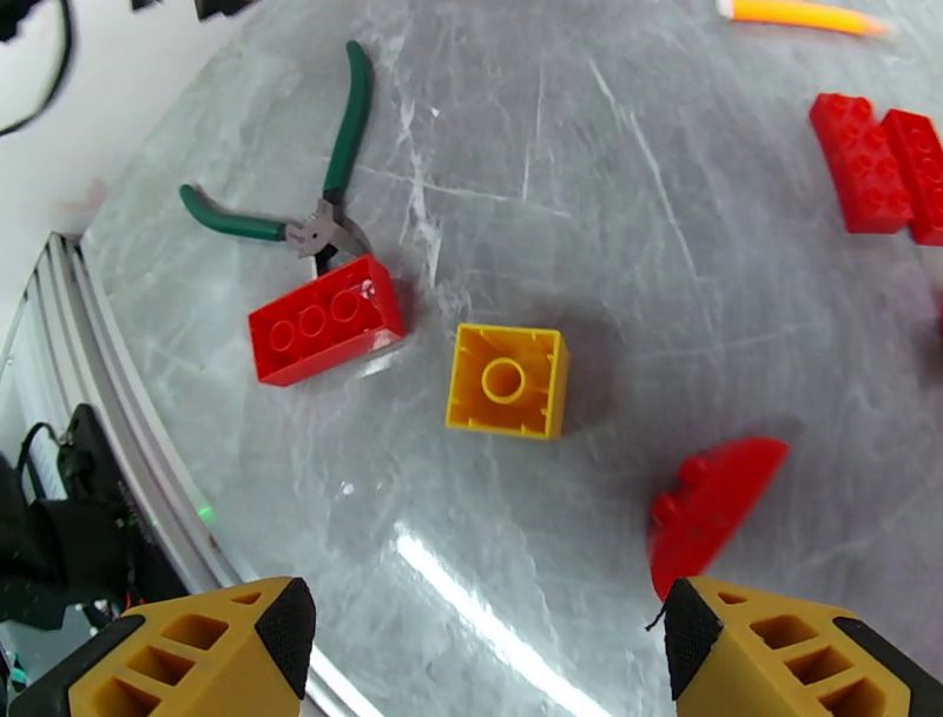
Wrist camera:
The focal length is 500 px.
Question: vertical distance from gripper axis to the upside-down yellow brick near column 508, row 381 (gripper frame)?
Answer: Shift 0.9 centimetres up to line up.

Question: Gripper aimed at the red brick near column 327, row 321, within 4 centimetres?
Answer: No.

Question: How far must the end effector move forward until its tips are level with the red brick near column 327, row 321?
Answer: 11.8 centimetres ahead.

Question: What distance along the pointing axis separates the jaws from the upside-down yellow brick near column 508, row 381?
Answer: Approx. 7.6 centimetres.

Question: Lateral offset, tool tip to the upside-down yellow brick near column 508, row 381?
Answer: Around 0.6 centimetres right.

